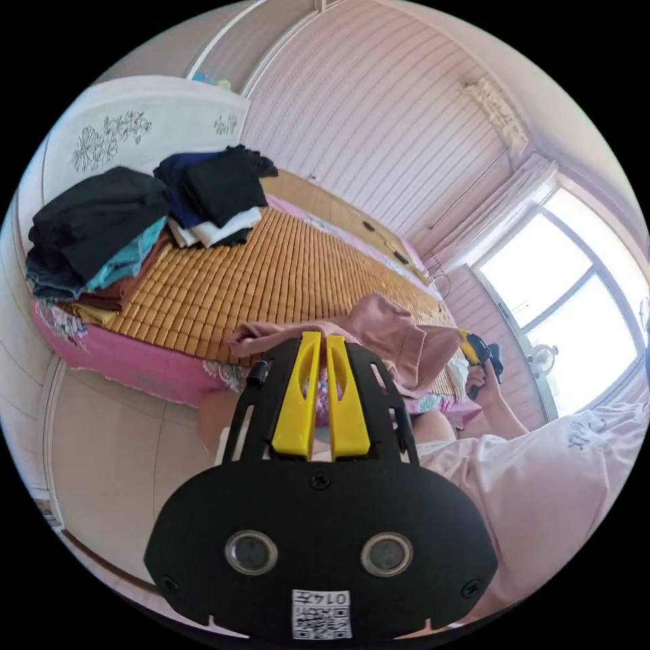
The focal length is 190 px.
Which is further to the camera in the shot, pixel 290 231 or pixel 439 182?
pixel 439 182

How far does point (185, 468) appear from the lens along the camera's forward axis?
1.958ft

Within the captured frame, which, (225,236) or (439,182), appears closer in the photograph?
(225,236)

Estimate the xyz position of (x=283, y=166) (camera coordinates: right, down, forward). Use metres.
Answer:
(-0.557, -2.078, 1.835)

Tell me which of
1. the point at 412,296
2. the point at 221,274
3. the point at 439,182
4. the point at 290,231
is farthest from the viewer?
the point at 439,182

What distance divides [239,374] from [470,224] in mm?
3578

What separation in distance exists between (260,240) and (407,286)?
1.180 meters

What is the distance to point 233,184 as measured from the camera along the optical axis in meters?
0.520

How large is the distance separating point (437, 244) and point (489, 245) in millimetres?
897

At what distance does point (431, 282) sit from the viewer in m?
1.858

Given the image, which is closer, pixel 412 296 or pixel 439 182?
pixel 412 296

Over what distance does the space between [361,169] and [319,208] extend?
1.182 m

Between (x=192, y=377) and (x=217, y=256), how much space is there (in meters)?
0.452

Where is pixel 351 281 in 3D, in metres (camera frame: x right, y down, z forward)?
(0.131, -0.276, 1.012)

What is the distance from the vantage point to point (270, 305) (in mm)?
631

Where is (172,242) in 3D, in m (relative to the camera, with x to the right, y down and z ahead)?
(-0.557, -0.324, 0.508)

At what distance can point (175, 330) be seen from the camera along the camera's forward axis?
411 mm

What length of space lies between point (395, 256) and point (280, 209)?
123.2 centimetres

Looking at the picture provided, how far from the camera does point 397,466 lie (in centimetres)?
5.0

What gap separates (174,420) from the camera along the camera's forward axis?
2.262 feet

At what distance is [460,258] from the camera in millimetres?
2382

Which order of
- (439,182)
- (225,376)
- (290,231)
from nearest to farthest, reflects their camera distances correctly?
1. (225,376)
2. (290,231)
3. (439,182)

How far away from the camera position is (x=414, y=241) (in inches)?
108.09
